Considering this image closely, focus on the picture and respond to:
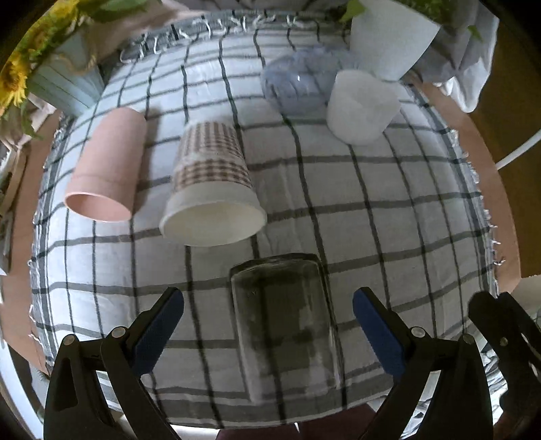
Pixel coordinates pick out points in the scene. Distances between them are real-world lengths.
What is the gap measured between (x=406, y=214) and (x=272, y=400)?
226 millimetres

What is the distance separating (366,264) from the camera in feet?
0.56

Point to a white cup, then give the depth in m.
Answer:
(362, 107), 0.144 m

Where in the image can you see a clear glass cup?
(286, 325)

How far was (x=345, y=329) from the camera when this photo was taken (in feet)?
0.52

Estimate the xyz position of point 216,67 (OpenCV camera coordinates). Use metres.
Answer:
(-0.078, -0.242, 0.233)

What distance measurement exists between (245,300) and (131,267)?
116mm

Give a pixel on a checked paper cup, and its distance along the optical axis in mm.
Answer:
(211, 184), 116 mm

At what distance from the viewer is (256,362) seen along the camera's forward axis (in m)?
0.15

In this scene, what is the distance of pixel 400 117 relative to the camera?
8.59 inches

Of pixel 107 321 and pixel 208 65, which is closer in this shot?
pixel 107 321

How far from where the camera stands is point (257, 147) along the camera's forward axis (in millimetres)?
197

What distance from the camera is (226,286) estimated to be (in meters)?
0.17

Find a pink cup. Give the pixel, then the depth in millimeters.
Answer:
(107, 171), 129 millimeters

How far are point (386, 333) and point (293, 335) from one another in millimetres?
102

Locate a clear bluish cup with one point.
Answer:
[298, 83]

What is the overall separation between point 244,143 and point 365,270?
16.9 cm

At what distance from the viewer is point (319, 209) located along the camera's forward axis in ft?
0.60

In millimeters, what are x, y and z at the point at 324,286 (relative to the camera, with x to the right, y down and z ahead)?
(48, 48, 167)

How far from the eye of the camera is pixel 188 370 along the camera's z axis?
5.74 inches

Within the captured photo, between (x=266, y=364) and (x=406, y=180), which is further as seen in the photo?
(x=406, y=180)
